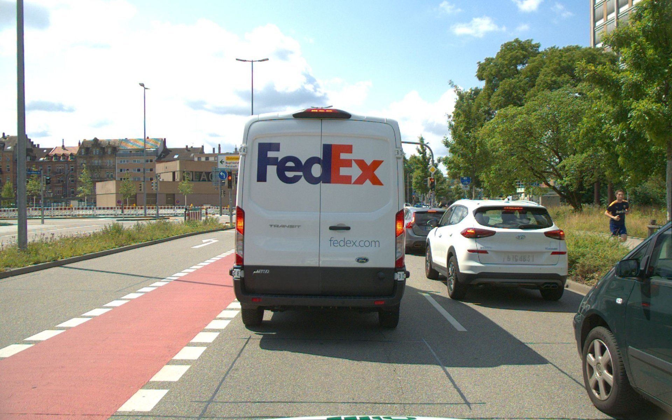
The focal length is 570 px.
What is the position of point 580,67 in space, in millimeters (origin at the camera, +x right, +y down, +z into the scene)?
(4121, -2283, 9736)

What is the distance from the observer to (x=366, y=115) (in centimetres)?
639

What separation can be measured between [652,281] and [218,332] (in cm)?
463

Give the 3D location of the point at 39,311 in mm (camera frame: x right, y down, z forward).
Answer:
(-4252, 1411, 7964)

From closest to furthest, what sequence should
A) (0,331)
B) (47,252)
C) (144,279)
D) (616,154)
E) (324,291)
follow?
(324,291) → (0,331) → (144,279) → (47,252) → (616,154)

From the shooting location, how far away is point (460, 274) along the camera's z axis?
9313 millimetres

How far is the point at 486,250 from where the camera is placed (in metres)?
8.93

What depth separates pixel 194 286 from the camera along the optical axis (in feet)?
35.0

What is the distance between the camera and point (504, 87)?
63.9 metres

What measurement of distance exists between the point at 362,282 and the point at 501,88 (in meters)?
62.2

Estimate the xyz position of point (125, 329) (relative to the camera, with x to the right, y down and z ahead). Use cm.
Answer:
(-262, 141, 685)

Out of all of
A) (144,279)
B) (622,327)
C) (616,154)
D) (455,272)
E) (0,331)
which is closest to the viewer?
(622,327)

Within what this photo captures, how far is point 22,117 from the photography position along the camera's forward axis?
13.8 metres

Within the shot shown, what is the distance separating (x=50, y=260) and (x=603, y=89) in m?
12.1

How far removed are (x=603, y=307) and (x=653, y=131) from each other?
5545mm

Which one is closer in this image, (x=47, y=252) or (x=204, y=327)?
(x=204, y=327)

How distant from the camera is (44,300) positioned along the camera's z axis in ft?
28.9

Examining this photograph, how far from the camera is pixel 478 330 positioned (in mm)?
7123

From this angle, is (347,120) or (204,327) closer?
(347,120)

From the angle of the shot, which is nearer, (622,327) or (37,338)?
(622,327)

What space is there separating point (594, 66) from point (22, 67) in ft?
42.1

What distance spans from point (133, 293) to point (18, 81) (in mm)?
7207

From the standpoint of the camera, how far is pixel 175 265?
549 inches
